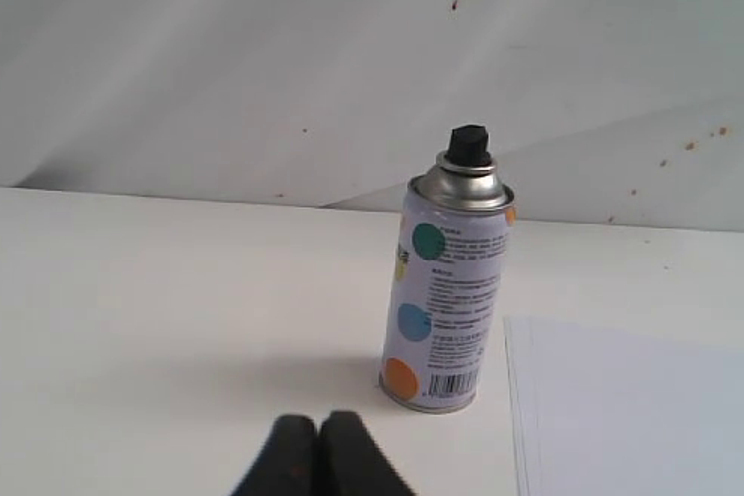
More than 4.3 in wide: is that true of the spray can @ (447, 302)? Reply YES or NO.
NO

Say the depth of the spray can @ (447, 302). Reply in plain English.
The camera sees the spray can @ (447, 302) at a depth of 40.0 cm.

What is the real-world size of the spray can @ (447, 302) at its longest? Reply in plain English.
In real life, the spray can @ (447, 302) is about 16.6 cm long.

